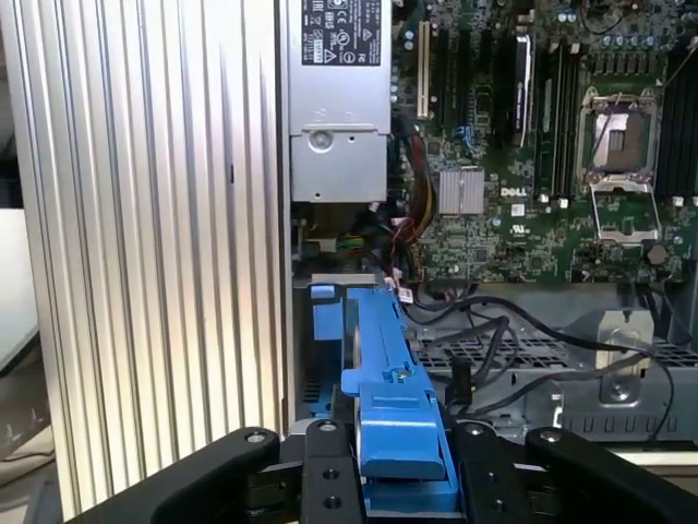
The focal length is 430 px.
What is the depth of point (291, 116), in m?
0.285
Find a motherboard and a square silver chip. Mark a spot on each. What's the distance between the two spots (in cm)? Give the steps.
Motherboard: at (551, 108), depth ≈ 42.7 cm
Square silver chip: at (461, 186), depth ≈ 43.5 cm
Difference in the image plane ≈ 11.6 cm
Depth difference = 43.5 - 42.7 = 0.8 cm
Straight-line distance = sqrt(difference in the image plane^2 + depth difference^2) = sqrt(11.6^2 + 0.8^2) = 11.6 cm
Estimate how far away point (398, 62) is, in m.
0.418
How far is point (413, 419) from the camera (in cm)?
10.3
